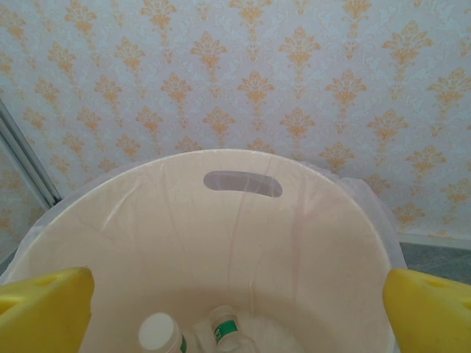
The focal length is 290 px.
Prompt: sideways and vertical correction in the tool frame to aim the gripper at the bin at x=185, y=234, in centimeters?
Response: The alignment correction needed for the bin at x=185, y=234 in the gripper frame is 6.5 cm to the left and 15.0 cm down.

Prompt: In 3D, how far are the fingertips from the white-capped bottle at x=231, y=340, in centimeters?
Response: Something like 35.8 cm.

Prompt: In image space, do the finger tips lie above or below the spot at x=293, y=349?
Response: In the photo, the finger tips are above the spot at x=293, y=349.

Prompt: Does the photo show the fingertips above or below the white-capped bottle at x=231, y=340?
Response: The fingertips appear above the white-capped bottle at x=231, y=340 in the photo.

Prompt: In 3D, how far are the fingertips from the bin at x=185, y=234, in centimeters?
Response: Something like 27.2 cm.

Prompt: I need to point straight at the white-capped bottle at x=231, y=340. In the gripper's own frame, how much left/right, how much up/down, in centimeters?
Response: It's 1.0 cm to the left and 30.6 cm down in the gripper's frame.

